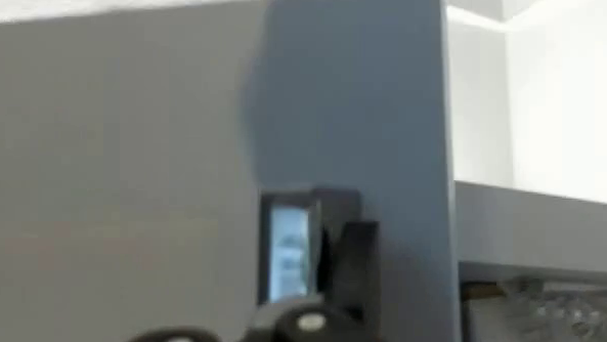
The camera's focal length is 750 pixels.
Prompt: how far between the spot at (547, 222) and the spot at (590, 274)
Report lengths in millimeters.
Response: 63 mm

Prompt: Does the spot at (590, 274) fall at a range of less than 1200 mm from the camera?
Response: yes

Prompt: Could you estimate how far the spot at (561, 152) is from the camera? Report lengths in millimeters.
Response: 898 mm

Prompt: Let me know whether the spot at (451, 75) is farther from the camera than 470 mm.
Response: yes

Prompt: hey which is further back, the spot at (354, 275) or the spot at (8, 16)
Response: the spot at (8, 16)

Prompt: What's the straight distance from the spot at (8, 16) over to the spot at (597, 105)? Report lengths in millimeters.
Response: 624 mm

